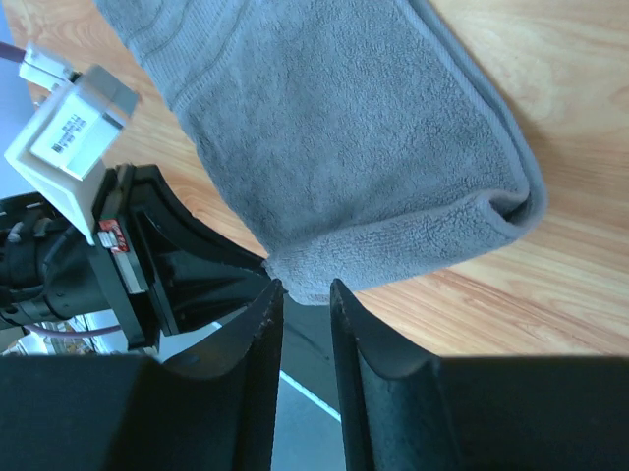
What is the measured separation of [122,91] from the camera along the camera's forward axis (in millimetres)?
176

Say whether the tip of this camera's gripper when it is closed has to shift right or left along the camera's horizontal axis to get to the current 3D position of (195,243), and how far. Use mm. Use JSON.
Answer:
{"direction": "left", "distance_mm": 66}

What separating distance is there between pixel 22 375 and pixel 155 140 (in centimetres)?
39.9

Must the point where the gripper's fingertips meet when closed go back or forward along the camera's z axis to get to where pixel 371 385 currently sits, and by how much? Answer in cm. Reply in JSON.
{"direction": "back", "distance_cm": 9.8}

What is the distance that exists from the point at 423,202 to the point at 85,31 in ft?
1.374

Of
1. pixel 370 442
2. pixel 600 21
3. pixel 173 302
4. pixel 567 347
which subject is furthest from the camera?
pixel 173 302

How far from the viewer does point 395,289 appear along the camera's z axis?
0.841 ft

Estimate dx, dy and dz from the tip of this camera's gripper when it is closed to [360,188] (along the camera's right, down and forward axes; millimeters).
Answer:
(31, -47, 80)

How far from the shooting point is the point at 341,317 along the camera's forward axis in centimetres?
10.2

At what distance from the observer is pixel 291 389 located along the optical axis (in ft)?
1.269

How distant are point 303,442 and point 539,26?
0.419m

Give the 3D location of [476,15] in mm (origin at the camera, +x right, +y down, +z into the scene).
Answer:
(74, -98, 168)

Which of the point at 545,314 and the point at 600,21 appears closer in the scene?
the point at 600,21

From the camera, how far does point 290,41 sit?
0.223m

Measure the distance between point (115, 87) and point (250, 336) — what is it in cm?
14.7

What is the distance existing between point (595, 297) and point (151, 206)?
8.77 inches

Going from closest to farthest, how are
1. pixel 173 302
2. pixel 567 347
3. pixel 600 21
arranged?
pixel 600 21 → pixel 567 347 → pixel 173 302

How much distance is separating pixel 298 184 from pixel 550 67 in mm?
152

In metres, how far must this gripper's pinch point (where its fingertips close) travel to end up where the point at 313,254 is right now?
0.078

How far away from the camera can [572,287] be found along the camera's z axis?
7.23 inches

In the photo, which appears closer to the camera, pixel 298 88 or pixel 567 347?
pixel 567 347

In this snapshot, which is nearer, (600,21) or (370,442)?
(370,442)

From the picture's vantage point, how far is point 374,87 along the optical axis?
203 mm

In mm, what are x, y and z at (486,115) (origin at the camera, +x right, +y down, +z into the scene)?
(82, -55, 174)

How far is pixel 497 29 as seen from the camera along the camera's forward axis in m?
0.165

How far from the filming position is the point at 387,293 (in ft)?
0.862

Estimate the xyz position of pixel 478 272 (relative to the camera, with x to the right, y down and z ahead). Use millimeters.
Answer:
(94, 22, 213)
